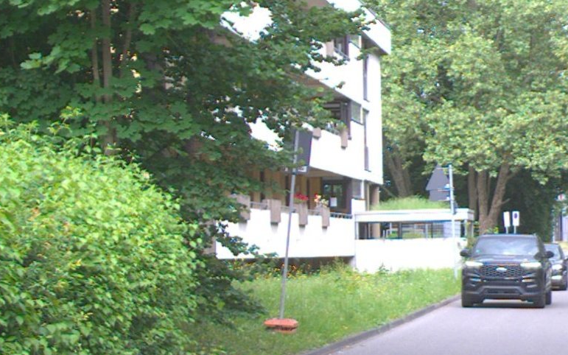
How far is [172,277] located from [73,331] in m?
4.10

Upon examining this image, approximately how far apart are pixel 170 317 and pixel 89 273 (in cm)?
358

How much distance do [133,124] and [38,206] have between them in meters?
7.61

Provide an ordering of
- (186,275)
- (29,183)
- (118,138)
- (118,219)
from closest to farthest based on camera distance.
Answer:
1. (29,183)
2. (118,219)
3. (186,275)
4. (118,138)

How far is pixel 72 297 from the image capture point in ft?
67.5

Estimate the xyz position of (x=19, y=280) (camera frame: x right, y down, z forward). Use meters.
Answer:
(-1.99, 0.77, 19.18)

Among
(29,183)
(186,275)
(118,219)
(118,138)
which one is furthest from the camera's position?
(118,138)

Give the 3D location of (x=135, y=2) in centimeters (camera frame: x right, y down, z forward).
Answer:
(-166, -195, 2854)

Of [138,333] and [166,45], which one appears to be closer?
[138,333]

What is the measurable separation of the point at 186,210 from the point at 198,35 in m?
2.23

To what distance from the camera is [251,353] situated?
3163cm

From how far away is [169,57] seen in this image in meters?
28.2

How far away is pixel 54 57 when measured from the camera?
29736 millimetres

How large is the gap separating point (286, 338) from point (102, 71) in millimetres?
8260

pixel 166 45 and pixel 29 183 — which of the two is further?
pixel 166 45

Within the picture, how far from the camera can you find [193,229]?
25989mm

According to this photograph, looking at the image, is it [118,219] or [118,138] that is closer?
[118,219]

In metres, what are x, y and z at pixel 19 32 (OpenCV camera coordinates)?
(-2.95, -1.61, 28.45)

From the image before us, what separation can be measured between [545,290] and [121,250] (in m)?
37.3

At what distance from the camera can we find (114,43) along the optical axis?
28.2 m

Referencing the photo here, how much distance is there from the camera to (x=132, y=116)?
93.4ft

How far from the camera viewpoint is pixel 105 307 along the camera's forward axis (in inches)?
871

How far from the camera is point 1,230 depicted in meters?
19.2
